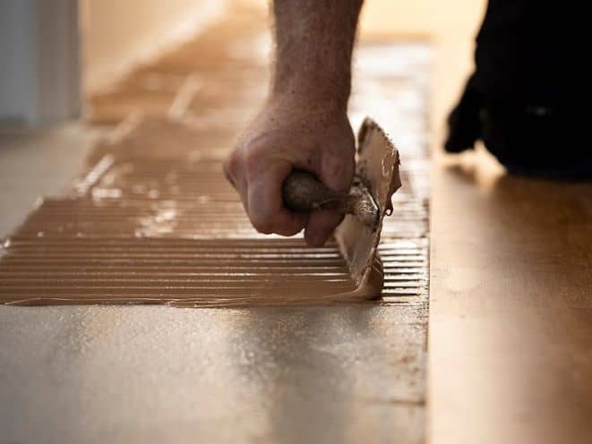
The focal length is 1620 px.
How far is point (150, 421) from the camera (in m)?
0.971
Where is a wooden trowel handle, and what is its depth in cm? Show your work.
Location: (328, 199)
Edge pixels: (283, 185), (380, 213)
Size in pixels = √((380 - 283)² + (213 - 185)²) = 101 px
Real size ≈ 7.5 cm
Depth = focal length · real size / size in pixels = 1620 · 7.5 / 101 = 120.3 cm
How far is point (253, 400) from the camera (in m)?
0.993
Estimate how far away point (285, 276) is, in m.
1.210
